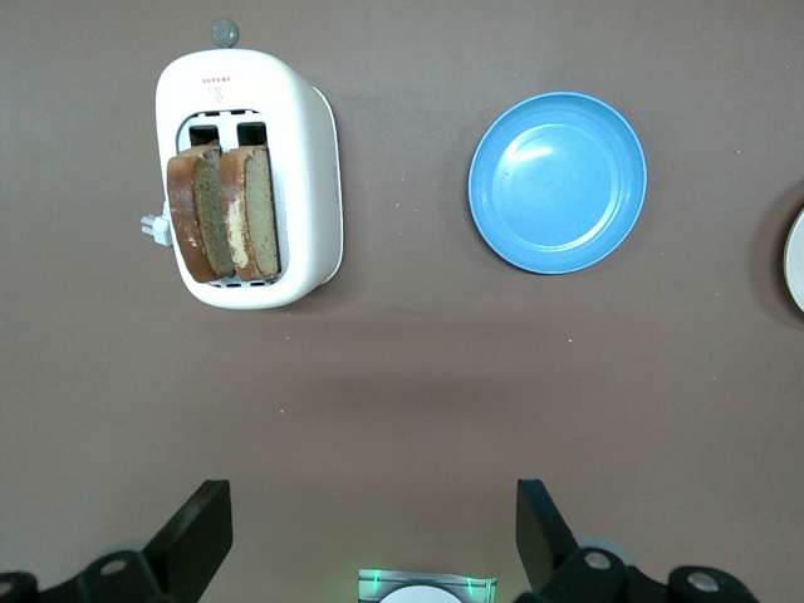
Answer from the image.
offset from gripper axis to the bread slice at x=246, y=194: 107 mm to the left and 128 mm up
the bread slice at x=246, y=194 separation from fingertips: 264 mm
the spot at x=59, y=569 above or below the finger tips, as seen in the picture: below
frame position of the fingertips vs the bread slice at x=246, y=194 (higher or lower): lower
